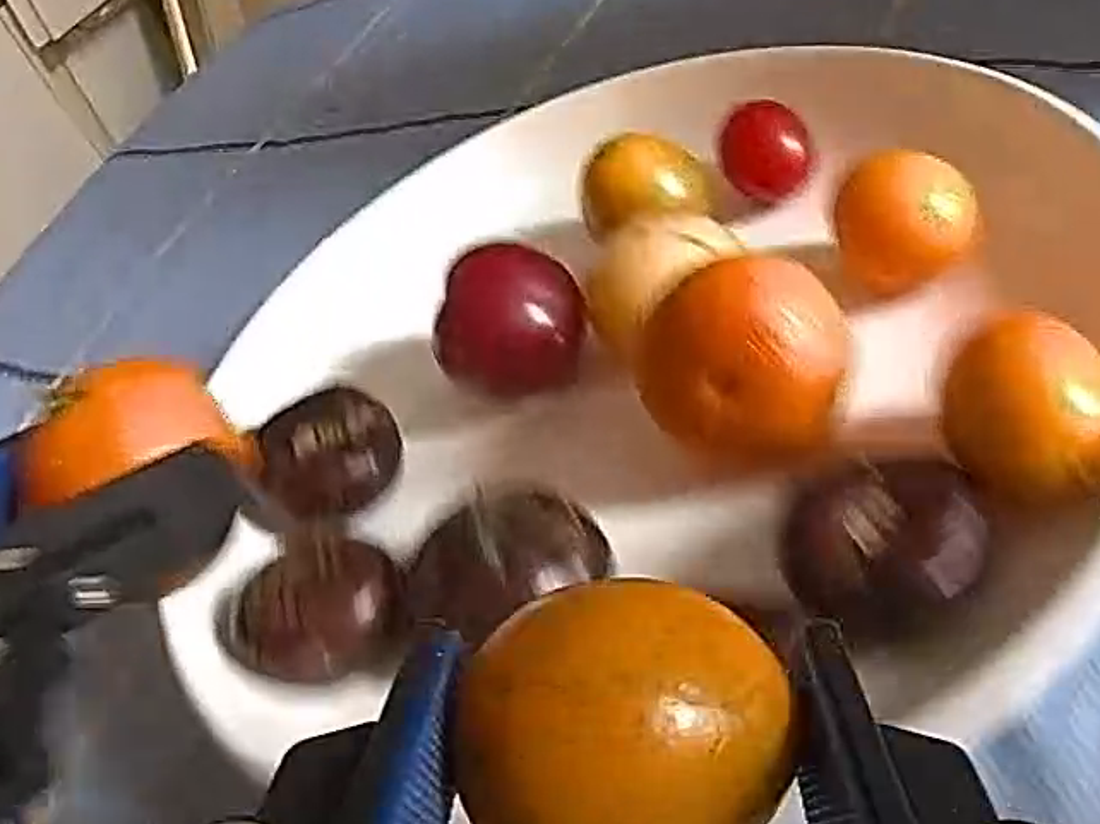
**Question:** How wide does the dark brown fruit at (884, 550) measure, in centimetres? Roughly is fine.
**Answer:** Roughly 4 cm.

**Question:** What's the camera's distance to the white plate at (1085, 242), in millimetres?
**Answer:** Roughly 233 mm.

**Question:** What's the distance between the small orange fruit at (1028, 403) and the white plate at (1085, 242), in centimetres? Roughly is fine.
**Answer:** Roughly 7 cm.

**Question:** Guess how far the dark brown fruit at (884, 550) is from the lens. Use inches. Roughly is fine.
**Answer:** Roughly 7 in.

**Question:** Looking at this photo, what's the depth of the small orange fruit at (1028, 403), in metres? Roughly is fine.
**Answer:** Roughly 0.19 m.

